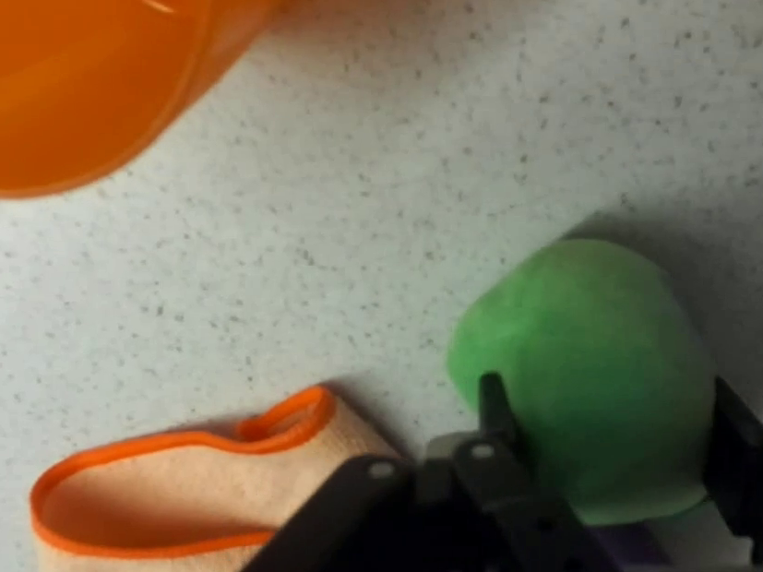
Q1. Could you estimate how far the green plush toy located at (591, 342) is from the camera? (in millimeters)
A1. The green plush toy located at (591, 342) lies at roughly 144 millimeters from the camera.

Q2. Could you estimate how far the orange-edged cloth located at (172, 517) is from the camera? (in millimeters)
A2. The orange-edged cloth located at (172, 517) lies at roughly 233 millimeters from the camera.

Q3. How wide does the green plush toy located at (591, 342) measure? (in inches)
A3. Width-wise, the green plush toy located at (591, 342) comes in at 1.9 inches.

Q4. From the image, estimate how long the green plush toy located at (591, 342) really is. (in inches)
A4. The physical length of the green plush toy located at (591, 342) comes to roughly 2.7 inches.

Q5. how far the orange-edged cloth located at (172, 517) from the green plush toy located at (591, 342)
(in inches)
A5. The green plush toy located at (591, 342) lies at a distance from the orange-edged cloth located at (172, 517) of about 6.6 inches.

